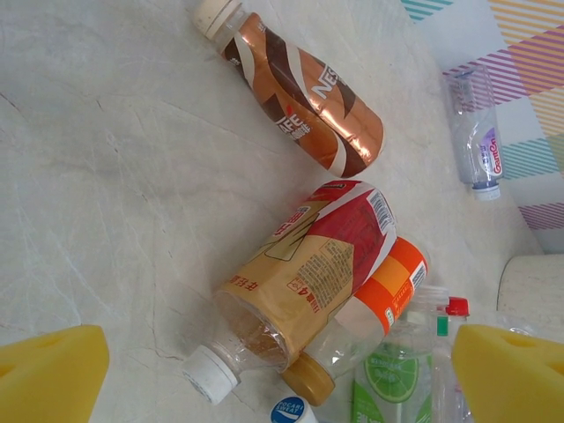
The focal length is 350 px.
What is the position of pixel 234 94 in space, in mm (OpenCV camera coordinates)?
(-32, -89, 262)

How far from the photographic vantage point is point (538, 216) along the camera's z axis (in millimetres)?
675

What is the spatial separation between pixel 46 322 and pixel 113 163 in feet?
0.30

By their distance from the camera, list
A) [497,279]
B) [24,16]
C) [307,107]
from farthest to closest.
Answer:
[497,279] > [307,107] > [24,16]

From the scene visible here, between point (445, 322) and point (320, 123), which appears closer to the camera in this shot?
point (320, 123)

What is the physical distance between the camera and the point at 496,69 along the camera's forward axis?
0.47 meters

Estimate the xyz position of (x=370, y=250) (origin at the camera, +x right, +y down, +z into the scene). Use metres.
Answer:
(0.067, 0.027, 0.247)

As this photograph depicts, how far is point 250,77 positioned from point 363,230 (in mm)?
135

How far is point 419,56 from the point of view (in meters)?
0.45

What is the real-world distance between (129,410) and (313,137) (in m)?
0.21

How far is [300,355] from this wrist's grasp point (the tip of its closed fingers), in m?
0.17

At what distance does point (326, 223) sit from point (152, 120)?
0.13m

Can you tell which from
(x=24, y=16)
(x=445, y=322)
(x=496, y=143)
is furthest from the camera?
(x=496, y=143)

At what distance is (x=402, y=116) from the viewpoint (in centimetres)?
41.2

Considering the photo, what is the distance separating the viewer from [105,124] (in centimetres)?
20.2

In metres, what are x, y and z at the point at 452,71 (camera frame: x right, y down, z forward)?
(0.255, -0.205, 0.498)

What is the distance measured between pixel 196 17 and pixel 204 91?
47mm

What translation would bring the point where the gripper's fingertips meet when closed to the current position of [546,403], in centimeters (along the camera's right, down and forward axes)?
(4.9, 0.0, -3.0)

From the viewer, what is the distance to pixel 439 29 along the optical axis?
18.00 inches

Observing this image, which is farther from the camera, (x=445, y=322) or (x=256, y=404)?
(x=445, y=322)

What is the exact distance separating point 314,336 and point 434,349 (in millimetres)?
175

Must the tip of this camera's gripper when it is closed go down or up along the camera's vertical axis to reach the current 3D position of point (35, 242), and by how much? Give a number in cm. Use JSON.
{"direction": "up", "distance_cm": 2.0}

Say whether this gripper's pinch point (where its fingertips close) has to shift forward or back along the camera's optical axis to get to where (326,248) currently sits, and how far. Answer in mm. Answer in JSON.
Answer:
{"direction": "forward", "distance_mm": 130}

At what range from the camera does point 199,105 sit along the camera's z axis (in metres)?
0.24

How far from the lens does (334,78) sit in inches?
9.67

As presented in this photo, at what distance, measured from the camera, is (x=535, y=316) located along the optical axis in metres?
0.51

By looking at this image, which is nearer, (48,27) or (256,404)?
(48,27)
